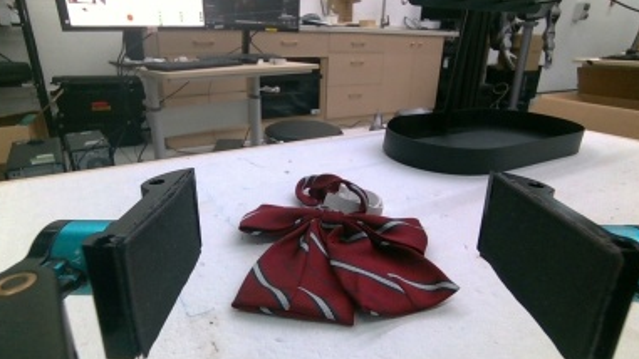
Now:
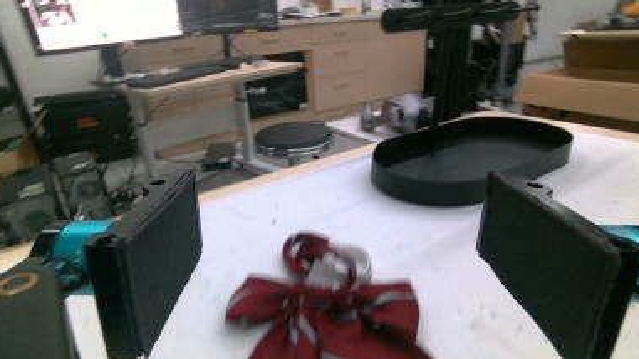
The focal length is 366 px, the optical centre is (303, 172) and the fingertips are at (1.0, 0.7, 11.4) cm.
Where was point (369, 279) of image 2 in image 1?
[379, 211]
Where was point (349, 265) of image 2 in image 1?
[362, 197]
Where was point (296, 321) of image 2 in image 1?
[306, 237]
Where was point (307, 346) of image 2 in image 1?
[318, 255]
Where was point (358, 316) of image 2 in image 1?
[367, 236]
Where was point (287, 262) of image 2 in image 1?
[300, 197]
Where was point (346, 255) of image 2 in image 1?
[359, 190]
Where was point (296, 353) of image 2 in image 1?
[306, 259]
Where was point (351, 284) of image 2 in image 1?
[362, 213]
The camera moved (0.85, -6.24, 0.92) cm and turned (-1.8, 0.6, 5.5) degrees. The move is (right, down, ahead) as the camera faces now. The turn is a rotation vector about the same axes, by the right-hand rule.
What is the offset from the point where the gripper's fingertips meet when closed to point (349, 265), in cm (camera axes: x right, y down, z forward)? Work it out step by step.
Same point in image 1: (362, 197)
Lens distortion: small
Without the rotation = (362, 197) rotated by (1.8, -0.6, -5.5) degrees = (360, 180)
Shift in y = 180 − 265 = -85 px
Pixels from centre = 180 − 172 = 8 px
Depth = (focal length × move down − pixels from centre × move ahead) / shift = (366 × (-6.24) − 8 × 0.92) / (-85) = (-2283.84 − 7.36) / (-85) = -2291.2 / (-85) = 27.0 cm
Right of the camera = (x − centre x) × depth / focal length = (349 − 303) × 27.0 / 366 = 3.4 cm
Down from the camera = (y − centre y) × depth / focal length = (265 − 172) × 27.0 / 366 = 6.9 cm
Offset = (right, down, depth) − fingertips = (3.4, 6.9, 27.0) − (1.0, 0.7, 11.4) = (2.4, 6.2, 15.6) cm
Would closing now pinch that exact spot? no
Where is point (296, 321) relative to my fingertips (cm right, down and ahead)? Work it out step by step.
Same point in image 1: (306, 237)
Lens distortion: small
Without the rotation = (306, 237) rotated by (1.8, -0.6, -5.5) degrees = (308, 225)
Shift in y = 225 − 321 = -96 px
Pixels from centre = 225 − 172 = 53 px
Depth = (focal length × move down − pixels from centre × move ahead) / shift = (366 × (-6.24) − 53 × 0.92) / (-96) = (-2283.84 − 48.76) / (-96) = -2332.6 / (-96) = 24.3 cm
Right of the camera = (x − centre x) × depth / focal length = (296 − 303) × 24.3 / 366 = -0.5 cm
Down from the camera = (y − centre y) × depth / focal length = (321 − 172) × 24.3 / 366 = 9.9 cm
Offset = (right, down, depth) − fingertips = (-0.5, 9.9, 24.3) − (1.0, 0.7, 11.4) = (-1.5, 9.2, 12.9) cm
Would closing now pinch that exact spot? no
